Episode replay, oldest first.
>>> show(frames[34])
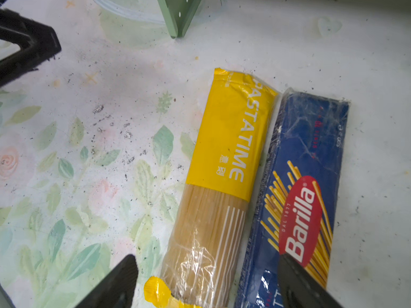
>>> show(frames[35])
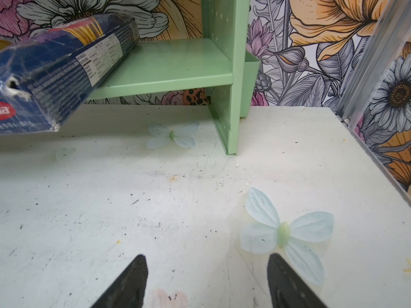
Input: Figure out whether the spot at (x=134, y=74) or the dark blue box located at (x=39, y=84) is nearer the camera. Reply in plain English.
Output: The dark blue box located at (x=39, y=84) is closest.
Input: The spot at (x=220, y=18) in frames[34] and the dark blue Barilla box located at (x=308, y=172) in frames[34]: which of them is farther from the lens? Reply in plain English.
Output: My answer is the spot at (x=220, y=18) in frames[34].
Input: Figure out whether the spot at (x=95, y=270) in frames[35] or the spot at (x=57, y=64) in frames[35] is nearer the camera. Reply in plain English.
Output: The spot at (x=57, y=64) in frames[35], it seems.
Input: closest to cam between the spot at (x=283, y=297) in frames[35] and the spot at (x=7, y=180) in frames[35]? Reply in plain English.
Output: Closer: the spot at (x=283, y=297) in frames[35]
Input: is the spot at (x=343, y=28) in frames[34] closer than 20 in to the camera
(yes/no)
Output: yes
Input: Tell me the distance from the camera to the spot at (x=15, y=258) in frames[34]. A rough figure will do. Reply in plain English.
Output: That's 9 in.
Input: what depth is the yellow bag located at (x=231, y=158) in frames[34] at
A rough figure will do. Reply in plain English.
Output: Around 8 in.
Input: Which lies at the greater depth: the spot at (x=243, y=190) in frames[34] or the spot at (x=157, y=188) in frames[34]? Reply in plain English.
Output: My answer is the spot at (x=157, y=188) in frames[34].
